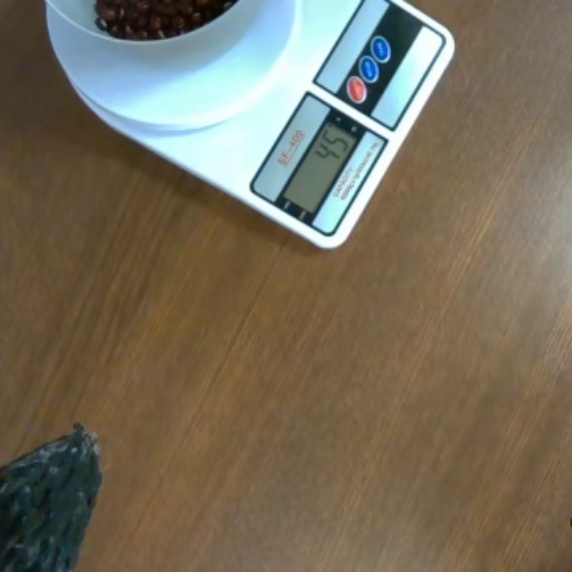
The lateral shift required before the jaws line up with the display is 0.007m to the left.
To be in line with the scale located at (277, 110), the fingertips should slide 0.040m to the left.
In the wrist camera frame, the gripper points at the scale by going up.
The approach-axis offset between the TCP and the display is 0.235m.
